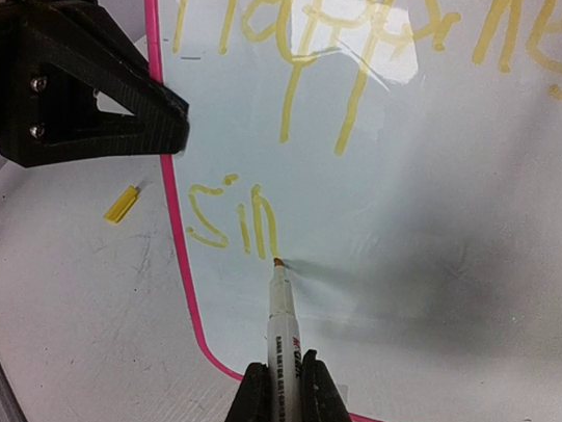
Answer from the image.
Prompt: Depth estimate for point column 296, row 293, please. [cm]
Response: 14.8 cm

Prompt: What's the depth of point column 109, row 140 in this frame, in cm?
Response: 12.9 cm

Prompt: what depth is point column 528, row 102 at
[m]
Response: 0.081 m

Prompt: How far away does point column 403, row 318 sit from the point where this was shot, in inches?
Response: 5.2 in

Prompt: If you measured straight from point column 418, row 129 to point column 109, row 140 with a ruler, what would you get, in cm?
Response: 11.3 cm

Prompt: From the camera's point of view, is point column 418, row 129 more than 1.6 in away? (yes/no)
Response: yes

